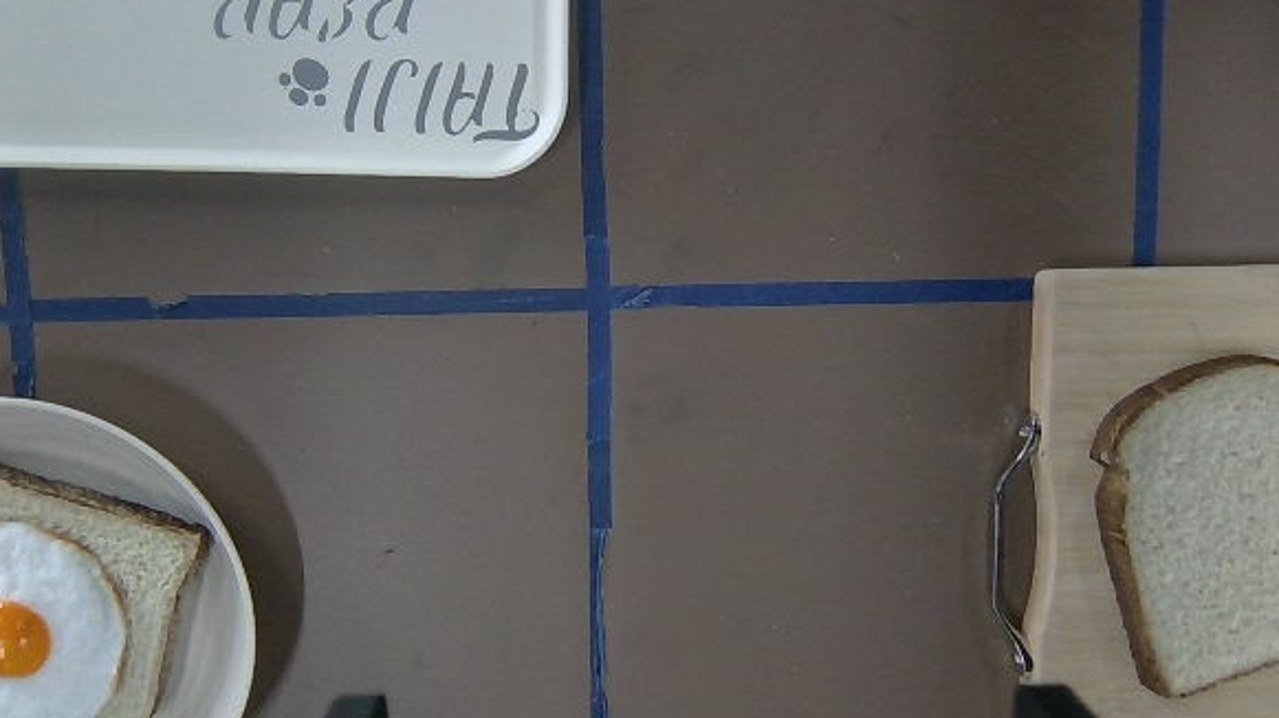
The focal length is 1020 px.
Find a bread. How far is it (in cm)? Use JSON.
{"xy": [1209, 454], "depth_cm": 42.8}
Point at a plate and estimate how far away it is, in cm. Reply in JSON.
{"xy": [49, 441], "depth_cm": 42.4}
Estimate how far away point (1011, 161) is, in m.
0.434
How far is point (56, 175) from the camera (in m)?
0.425
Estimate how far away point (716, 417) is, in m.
0.444
